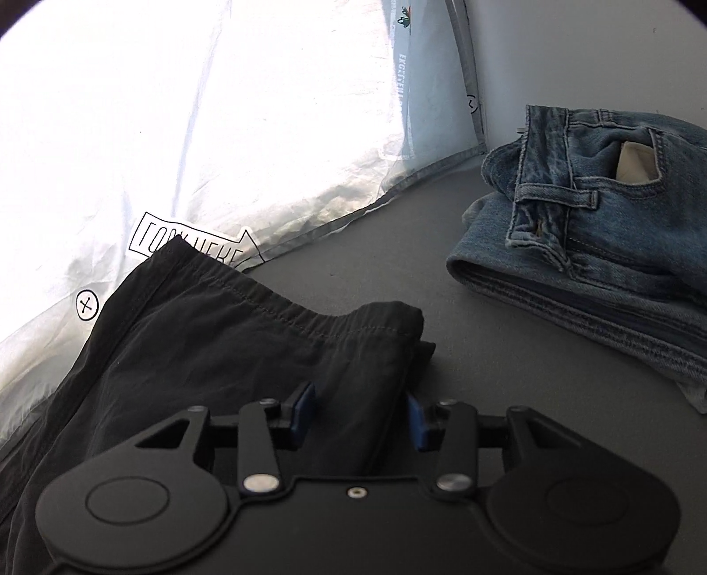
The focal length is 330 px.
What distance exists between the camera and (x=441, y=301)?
229 mm

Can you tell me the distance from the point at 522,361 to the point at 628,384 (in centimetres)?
7.2

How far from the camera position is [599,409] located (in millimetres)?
141

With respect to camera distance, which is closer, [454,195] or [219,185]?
[219,185]

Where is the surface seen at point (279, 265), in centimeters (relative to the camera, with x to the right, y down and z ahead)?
(-7.6, -4.2, 30.0)

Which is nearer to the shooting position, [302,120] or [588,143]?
[588,143]

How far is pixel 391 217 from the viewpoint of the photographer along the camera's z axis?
32.8cm

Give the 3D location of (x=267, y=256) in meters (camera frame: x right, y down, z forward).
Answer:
(-0.089, -0.050, 0.299)

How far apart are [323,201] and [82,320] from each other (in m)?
0.256

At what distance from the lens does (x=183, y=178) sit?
226 millimetres

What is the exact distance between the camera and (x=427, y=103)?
1.009ft

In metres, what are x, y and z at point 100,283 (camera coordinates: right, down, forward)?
(-0.224, -0.022, 0.217)

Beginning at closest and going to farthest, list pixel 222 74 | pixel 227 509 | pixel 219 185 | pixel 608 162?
pixel 227 509
pixel 608 162
pixel 222 74
pixel 219 185

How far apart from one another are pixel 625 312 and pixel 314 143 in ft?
0.916

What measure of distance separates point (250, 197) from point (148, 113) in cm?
12.1

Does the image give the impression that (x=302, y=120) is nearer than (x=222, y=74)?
No

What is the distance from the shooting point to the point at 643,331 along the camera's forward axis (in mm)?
137

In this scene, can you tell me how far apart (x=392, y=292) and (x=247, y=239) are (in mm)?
141

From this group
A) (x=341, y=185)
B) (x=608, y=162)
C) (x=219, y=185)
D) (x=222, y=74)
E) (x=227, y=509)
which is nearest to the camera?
(x=227, y=509)

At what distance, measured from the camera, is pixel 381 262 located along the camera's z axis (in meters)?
0.278

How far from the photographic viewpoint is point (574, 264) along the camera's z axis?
0.557ft

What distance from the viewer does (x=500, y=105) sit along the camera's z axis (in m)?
0.366

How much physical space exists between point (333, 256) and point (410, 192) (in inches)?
5.19
